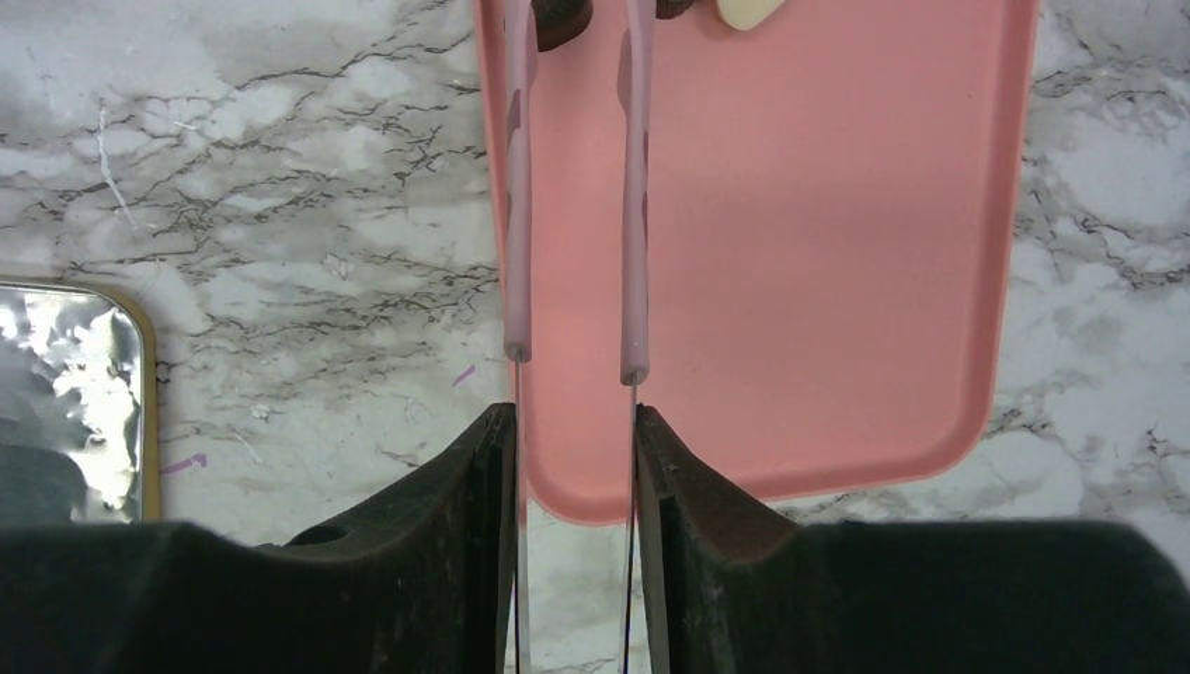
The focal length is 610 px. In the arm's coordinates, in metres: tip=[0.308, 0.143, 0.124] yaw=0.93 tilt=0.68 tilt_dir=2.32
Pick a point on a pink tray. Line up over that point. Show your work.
Pink tray: pixel (837, 129)
Going straight down, the gripper lands at: (550, 333)
Offset right in the image: about 0.120 m
Offset up in the image: about 0.082 m
Image right, in the arm's axes = (cos(yaw), sin(yaw)) = (cos(0.93), sin(0.93)) = (0.598, 0.802)
Image up, in the arm's axes = (-sin(yaw), cos(yaw)) = (-0.802, 0.598)
Move = offset right * image right + offset up * image up = 0.120 * (0.598, 0.802) + 0.082 * (-0.802, 0.598) = (0.006, 0.145) m
Goal = tip + move = (0.308, 0.143) + (0.006, 0.145) = (0.314, 0.288) m
Length of the move = sqrt(0.006^2 + 0.145^2) = 0.145 m
Lined up already (within 0.02 m)? 0.145 >= 0.02, so no
